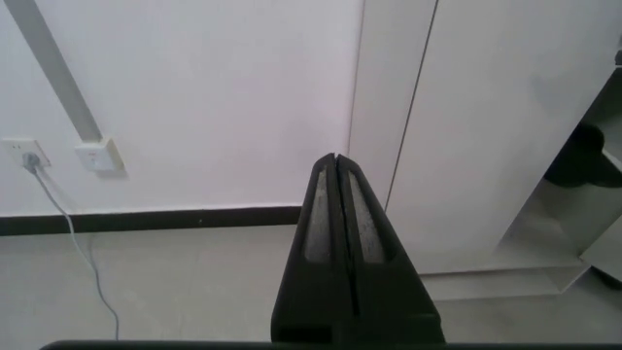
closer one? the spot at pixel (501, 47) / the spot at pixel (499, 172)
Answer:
The spot at pixel (501, 47)
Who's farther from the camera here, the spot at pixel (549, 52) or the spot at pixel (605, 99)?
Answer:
The spot at pixel (605, 99)
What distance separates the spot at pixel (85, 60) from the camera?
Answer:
0.632 metres
